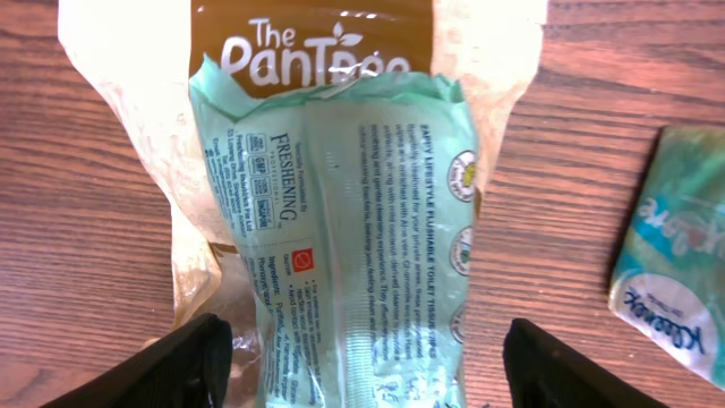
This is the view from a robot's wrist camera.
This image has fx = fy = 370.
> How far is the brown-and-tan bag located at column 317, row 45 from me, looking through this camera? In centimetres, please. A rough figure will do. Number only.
10
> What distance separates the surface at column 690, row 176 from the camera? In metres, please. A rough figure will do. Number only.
0.12
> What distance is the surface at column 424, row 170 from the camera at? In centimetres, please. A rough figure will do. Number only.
8
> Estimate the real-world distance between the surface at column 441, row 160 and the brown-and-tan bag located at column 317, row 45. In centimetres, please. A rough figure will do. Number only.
5
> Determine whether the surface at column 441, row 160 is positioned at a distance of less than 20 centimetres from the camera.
yes
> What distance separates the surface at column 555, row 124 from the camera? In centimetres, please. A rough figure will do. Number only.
14
